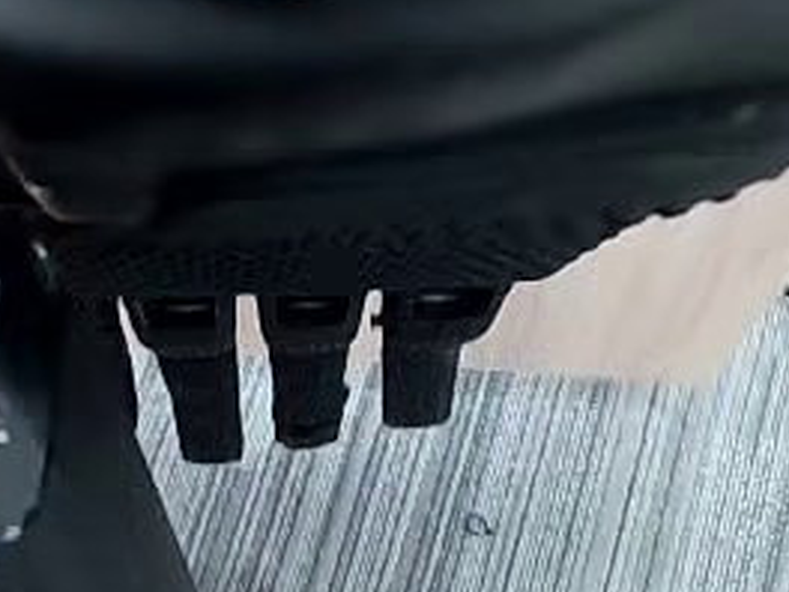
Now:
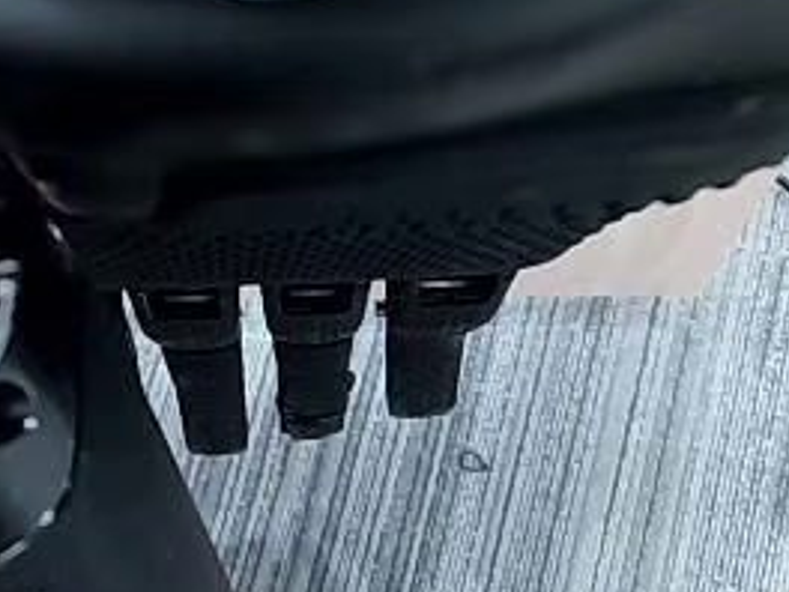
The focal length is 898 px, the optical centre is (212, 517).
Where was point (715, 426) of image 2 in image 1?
[708, 506]
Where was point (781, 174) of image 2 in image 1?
[776, 275]
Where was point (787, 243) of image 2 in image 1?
[780, 340]
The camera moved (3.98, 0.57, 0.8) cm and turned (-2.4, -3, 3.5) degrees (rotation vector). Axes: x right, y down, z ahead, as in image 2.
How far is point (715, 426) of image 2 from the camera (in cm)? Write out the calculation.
Match in image 1: (708, 506)
Lens distortion: small
Without the rotation = (708, 506) rotated by (2.4, 3, -3.5) degrees = (770, 435)
Shift in x = 770 − 715 = 55 px
Pixels from centre = 770 − 212 = 558 px
Depth = (focal length × move right − pixels from centre × move ahead) / shift = (898 × 3.98 − 558 × 0.8) / 55 = (3574.04 − 446.4) / 55 = 3127.64 / 55 = 56.9 cm
